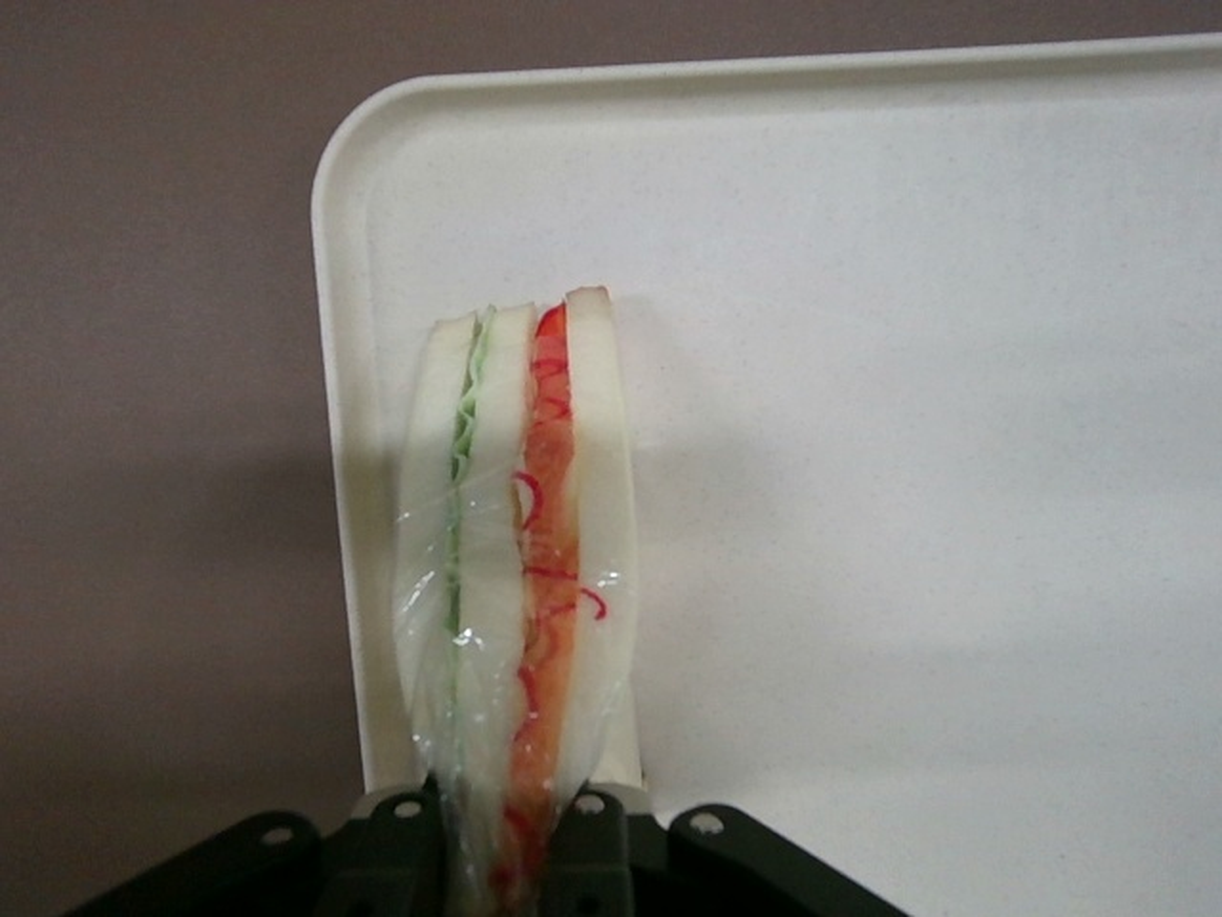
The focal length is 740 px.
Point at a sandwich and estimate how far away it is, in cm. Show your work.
Pixel: (516, 574)
Edges: (391, 606), (636, 600)
Size in the image = sqrt((636 - 391)**2 + (606 - 600)**2) = 245 px
Real size ~ 5.1 cm
Distance = focal length * real size / size in the image = 740 * 5.1 / 245 = 15.4 cm
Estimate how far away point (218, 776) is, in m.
0.23
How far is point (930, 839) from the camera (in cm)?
22.0
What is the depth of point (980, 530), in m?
0.21
